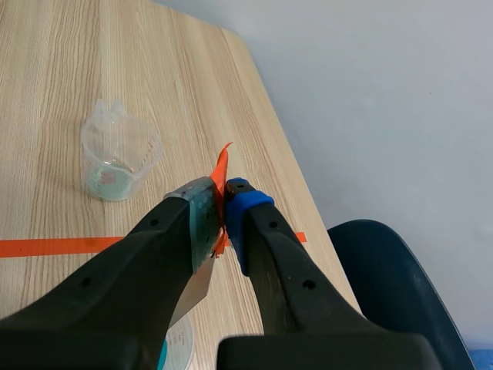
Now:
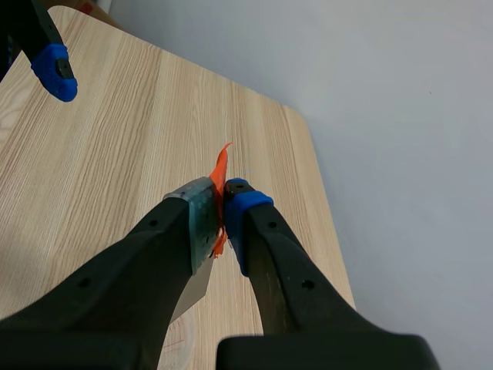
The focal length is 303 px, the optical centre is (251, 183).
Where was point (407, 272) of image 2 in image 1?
[353, 166]
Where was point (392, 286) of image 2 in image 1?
[343, 182]
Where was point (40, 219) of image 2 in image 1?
[23, 100]
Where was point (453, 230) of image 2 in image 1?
[380, 117]
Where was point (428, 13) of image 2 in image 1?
out of view
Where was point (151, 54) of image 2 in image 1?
out of view
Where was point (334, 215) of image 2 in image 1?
[284, 126]
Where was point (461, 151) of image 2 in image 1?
[374, 42]
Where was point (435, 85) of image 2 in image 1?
out of view
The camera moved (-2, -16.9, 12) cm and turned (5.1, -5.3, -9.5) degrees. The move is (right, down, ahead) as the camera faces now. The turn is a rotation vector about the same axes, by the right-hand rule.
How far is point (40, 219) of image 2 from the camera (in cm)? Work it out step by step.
Same point in image 1: (23, 100)
Lens distortion: small
Corrected for the turn = (23, 100) rotated by (-5.1, 5.3, 9.5) degrees = (82, 101)
Shift in y = 101 - 219 = -118 px
Pixels from centre = 101 - 183 = -82 px
Depth = (focal length * move down - pixels from centre * move ahead) / shift = (303 * (-16.9) - (-82) * 12) / (-118) = (-5120.7 - (-984)) / (-118) = -4136.7 / (-118) = 35.1 cm
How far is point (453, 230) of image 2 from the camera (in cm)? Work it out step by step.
Same point in image 1: (380, 117)
Lens distortion: small
Corrected for the turn = (380, 117) rotated by (-5.1, 5.3, 9.5) degrees = (420, 167)
Shift in y = 167 - 230 = -63 px
Pixels from centre = 167 - 183 = -16 px
Depth = (focal length * move down - pixels from centre * move ahead) / shift = (303 * (-16.9) - (-16) * 12) / (-63) = (-5120.7 - (-192)) / (-63) = -4928.7 / (-63) = 78.2 cm
